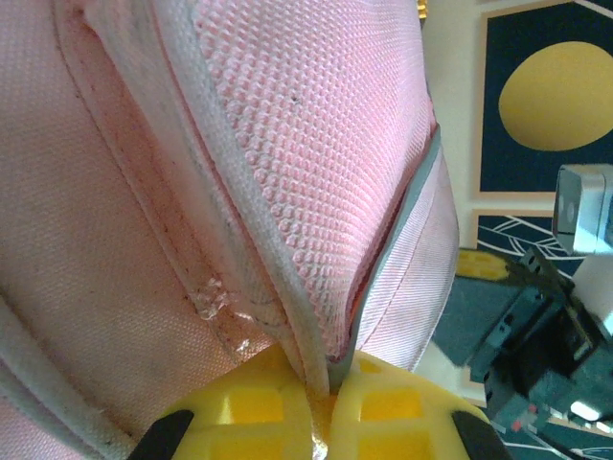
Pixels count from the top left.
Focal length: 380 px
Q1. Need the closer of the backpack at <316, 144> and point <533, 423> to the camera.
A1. The backpack at <316, 144> is in front.

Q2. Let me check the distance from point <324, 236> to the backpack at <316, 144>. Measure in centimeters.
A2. They're about 1.8 centimeters apart.

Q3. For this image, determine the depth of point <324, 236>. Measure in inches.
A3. 2.9 inches, roughly.

